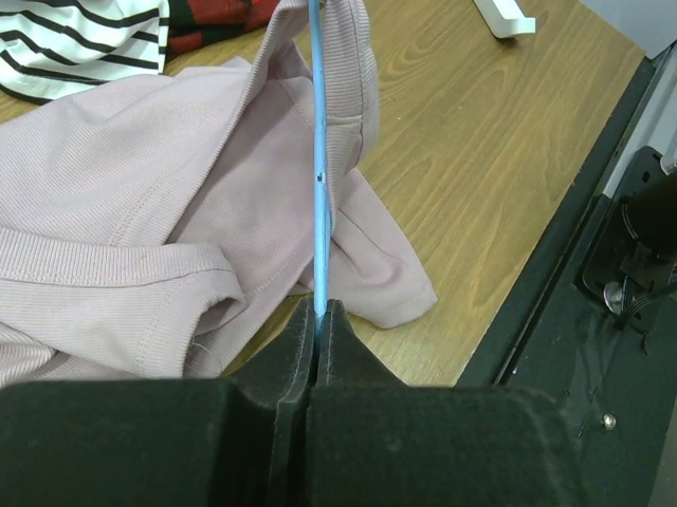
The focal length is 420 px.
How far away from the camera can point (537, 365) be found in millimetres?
300

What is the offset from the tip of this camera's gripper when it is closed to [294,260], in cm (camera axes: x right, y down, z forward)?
(-2.3, -1.8, 11.0)

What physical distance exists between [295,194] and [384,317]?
0.099 metres

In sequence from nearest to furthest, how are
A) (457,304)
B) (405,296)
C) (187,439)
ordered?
(187,439) → (405,296) → (457,304)

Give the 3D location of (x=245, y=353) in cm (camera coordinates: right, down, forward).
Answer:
(-5.8, 5.8, 25.2)

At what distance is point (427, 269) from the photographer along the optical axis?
30.5 cm

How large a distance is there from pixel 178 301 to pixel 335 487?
195 millimetres

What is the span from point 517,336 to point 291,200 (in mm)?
194

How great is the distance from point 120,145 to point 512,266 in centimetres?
28.6

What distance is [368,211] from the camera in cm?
30.1

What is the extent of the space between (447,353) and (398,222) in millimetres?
102

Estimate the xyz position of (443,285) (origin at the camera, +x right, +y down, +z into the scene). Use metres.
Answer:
(0.075, 0.020, 0.304)

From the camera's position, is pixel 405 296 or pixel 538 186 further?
pixel 538 186

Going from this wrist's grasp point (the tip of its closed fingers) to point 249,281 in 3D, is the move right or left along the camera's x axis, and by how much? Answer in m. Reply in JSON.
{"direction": "left", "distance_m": 0.049}

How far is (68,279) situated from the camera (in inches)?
7.89

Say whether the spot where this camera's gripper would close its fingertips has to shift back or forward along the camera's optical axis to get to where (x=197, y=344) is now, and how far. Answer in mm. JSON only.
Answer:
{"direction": "forward", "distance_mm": 69}

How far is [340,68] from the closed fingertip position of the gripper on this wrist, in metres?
0.100

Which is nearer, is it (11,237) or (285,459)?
(285,459)

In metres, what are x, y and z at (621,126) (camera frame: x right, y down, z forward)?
(0.294, -0.139, 0.430)

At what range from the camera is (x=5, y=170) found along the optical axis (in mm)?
218

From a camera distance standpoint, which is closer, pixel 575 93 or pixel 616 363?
pixel 616 363

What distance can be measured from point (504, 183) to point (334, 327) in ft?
0.965

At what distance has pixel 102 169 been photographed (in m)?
0.225

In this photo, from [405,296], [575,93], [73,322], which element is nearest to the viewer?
[73,322]

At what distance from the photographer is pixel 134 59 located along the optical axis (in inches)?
11.44

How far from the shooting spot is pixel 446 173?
34.4 centimetres

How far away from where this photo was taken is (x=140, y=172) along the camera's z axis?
0.229 meters
